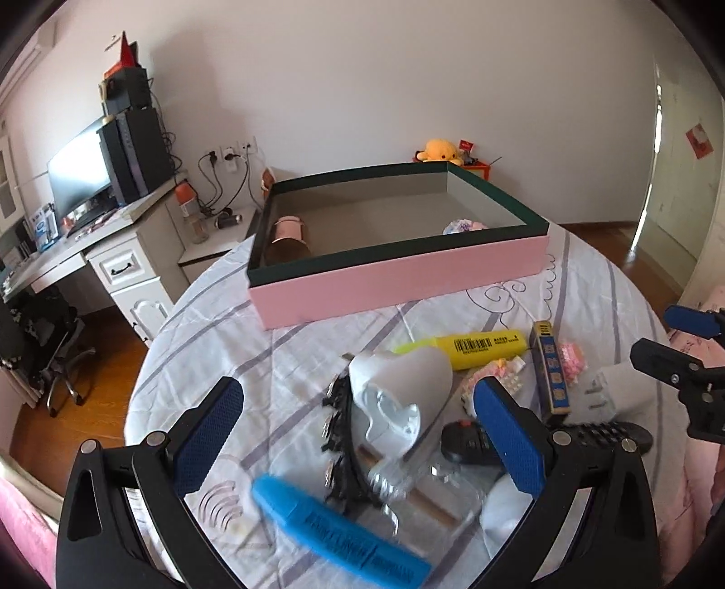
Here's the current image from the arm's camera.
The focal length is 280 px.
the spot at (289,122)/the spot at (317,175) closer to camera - The spot at (317,175).
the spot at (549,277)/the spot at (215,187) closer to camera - The spot at (549,277).
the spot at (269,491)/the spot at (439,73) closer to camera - The spot at (269,491).
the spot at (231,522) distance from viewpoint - 11.0 cm.
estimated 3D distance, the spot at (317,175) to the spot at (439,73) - 116.9 cm.
